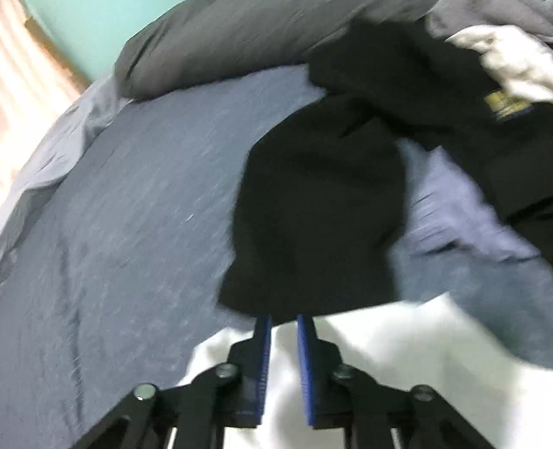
Say which is more distant from the camera: pixel (411, 164) or pixel (206, 74).
pixel (206, 74)

depth check: pixel (172, 287) vs pixel (404, 266), which is farther
pixel (172, 287)

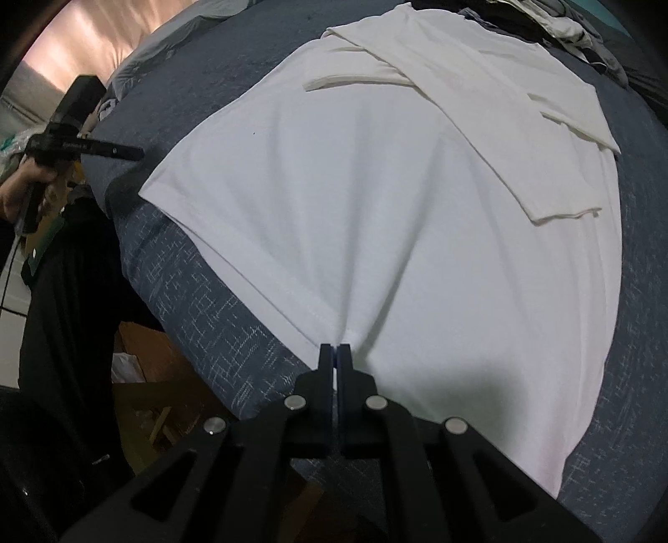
depth check: pixel (411, 343) vs pixel (179, 179), which is farther
pixel (179, 179)

